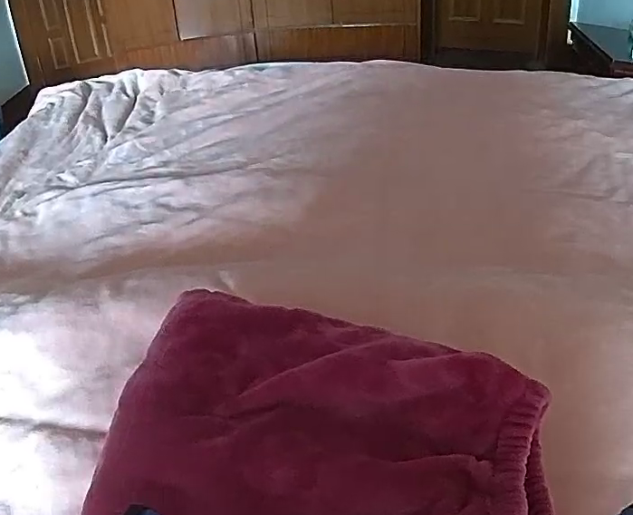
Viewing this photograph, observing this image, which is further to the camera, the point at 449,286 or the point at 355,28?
the point at 355,28

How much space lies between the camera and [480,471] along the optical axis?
0.31 metres

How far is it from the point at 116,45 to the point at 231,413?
2.79m

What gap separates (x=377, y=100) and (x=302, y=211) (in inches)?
19.15

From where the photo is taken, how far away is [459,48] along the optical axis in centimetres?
323.6

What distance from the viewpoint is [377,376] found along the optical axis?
36.0 cm

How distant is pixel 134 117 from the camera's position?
1.25 metres

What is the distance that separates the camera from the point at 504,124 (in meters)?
1.01

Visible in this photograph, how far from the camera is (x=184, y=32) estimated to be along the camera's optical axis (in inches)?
101.51

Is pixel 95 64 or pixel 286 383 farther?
pixel 95 64

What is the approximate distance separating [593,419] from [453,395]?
16.4 centimetres

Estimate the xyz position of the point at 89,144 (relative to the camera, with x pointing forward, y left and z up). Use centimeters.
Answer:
(113.4, 49.7, 25.9)

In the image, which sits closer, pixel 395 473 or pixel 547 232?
pixel 395 473

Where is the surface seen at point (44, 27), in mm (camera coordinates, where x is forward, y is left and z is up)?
(3160, 1813, 1576)

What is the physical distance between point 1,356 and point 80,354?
4.13 inches

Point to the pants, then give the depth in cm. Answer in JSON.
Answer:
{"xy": [328, 478], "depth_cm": 31.6}

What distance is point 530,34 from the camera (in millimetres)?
3103

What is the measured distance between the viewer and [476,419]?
331 mm
